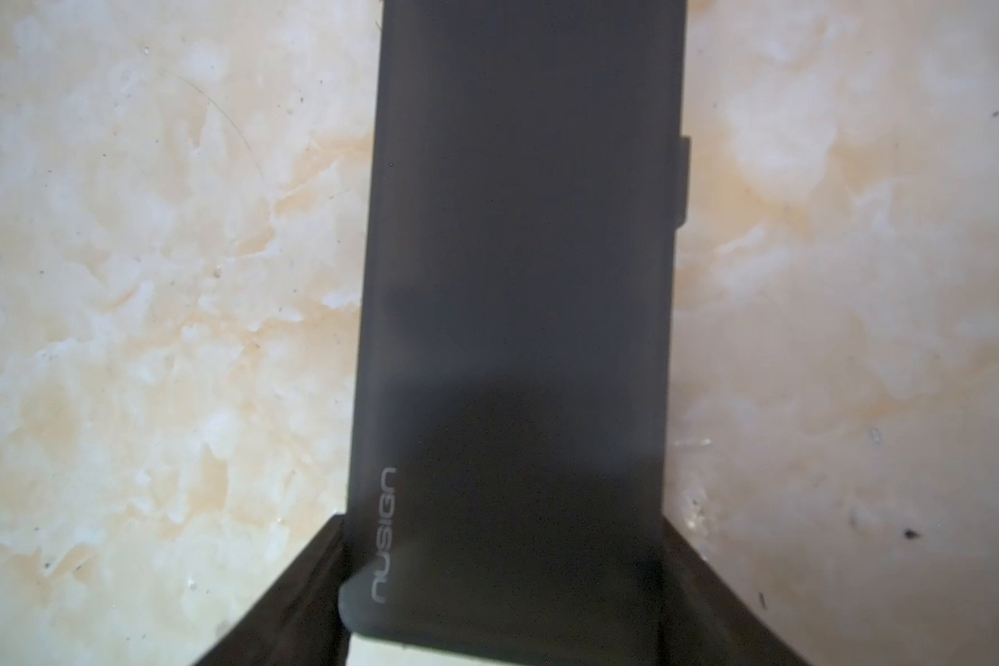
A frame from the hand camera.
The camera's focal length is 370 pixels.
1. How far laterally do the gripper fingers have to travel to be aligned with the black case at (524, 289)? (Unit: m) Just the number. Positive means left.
-0.007
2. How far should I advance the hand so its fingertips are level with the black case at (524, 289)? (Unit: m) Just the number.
0.016
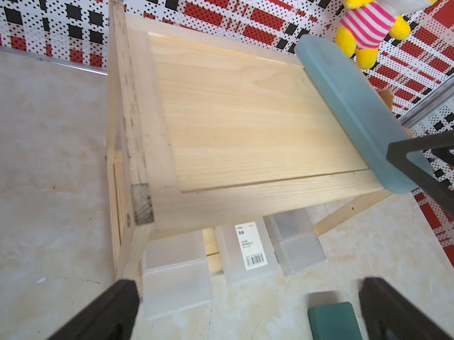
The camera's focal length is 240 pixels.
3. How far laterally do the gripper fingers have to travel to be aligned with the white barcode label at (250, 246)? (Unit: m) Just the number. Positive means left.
-0.003
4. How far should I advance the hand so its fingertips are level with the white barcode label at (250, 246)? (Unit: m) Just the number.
0.176
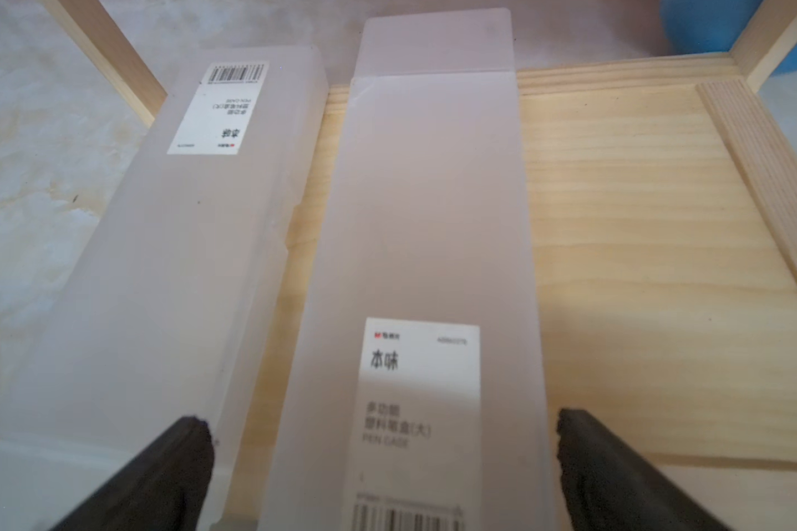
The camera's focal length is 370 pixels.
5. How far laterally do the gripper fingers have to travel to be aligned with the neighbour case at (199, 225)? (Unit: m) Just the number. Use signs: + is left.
0.071
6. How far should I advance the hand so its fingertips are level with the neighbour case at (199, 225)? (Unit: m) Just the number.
0.068
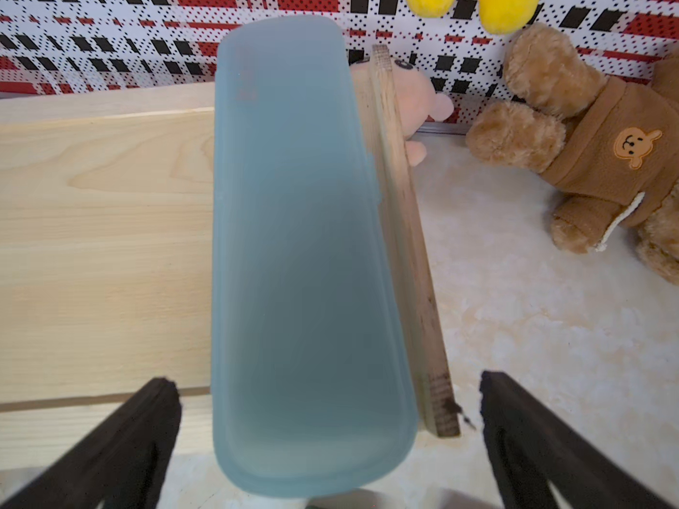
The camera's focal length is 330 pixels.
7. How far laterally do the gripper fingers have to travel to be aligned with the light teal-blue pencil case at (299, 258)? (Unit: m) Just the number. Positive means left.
0.012
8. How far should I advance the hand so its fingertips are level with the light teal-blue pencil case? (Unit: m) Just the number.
0.063
